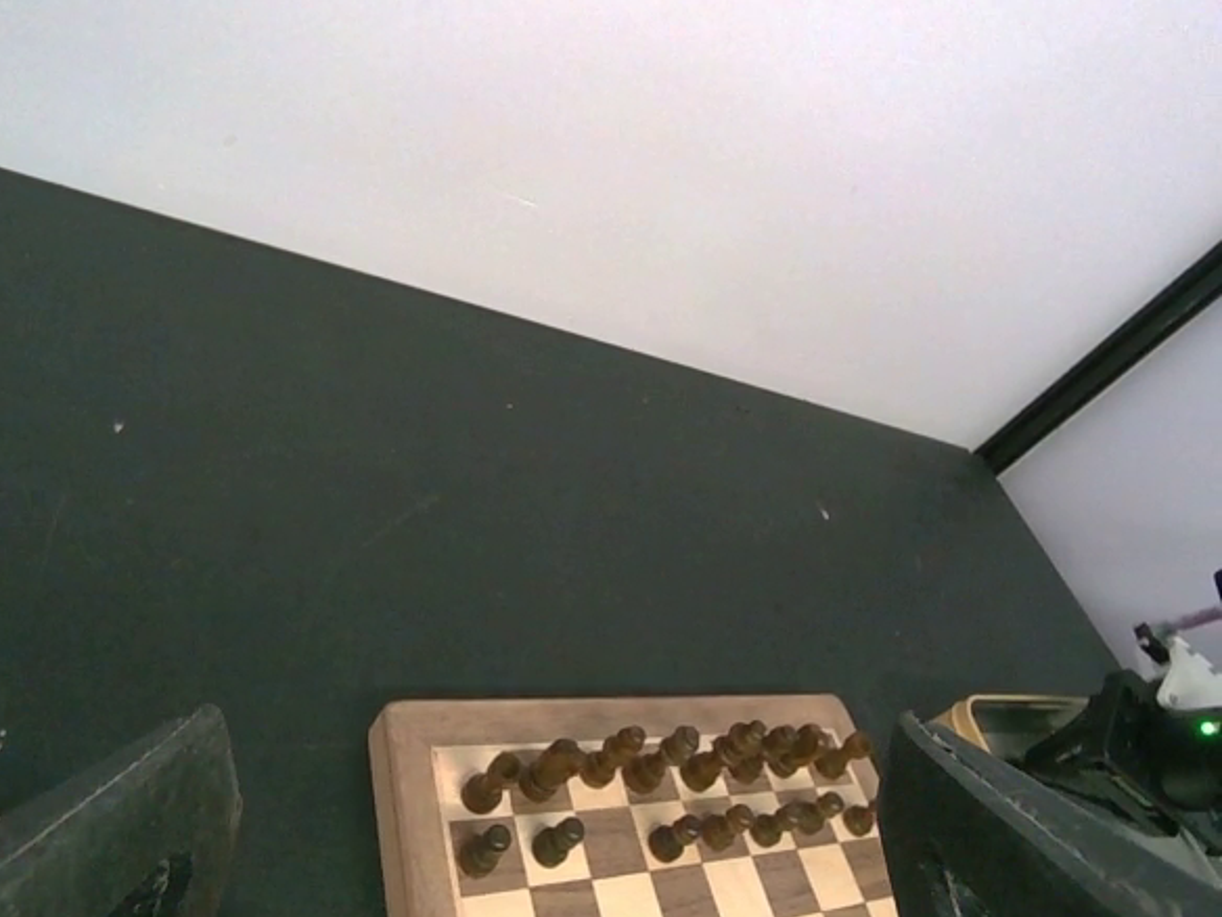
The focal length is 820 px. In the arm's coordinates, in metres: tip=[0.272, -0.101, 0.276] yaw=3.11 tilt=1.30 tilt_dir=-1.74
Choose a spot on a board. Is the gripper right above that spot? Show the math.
Board: at (800, 907)
Where the gripper would land: below the image
Offset right in the image ≈ 0.247 m
Offset up in the image ≈ 0.100 m
Image right, in the arm's axes = (cos(yaw), sin(yaw)) = (cos(3.11), sin(3.11)) = (-1.000, 0.032)
Image up, in the arm's axes = (-sin(yaw), cos(yaw)) = (-0.032, -1.000)
Move = offset right * image right + offset up * image up = 0.247 * (-1.000, 0.032) + 0.100 * (-0.032, -1.000) = (-0.250, -0.092) m
Goal = tip + move = (0.272, -0.101) + (-0.250, -0.092) = (0.022, -0.193) m
Distance to move = sqrt((-0.250)^2 + (-0.092)^2) = 0.266 m
Lined up (within 0.02 m)? 0.266 >= 0.02, so no
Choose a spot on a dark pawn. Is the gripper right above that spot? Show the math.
Dark pawn: at (484, 848)
Where the gripper would land: below the image
Offset right in the image ≈ 0.078 m
Offset up in the image ≈ 0.089 m
Image right, in the arm's axes = (cos(yaw), sin(yaw)) = (cos(3.11), sin(3.11)) = (-1.000, 0.032)
Image up, in the arm's axes = (-sin(yaw), cos(yaw)) = (-0.032, -1.000)
Move = offset right * image right + offset up * image up = 0.078 * (-1.000, 0.032) + 0.089 * (-0.032, -1.000) = (-0.081, -0.087) m
Goal = tip + move = (0.272, -0.101) + (-0.081, -0.087) = (0.191, -0.188) m
Distance to move = sqrt((-0.081)^2 + (-0.087)^2) = 0.119 m
Lined up (within 0.02 m)? 0.119 >= 0.02, so no
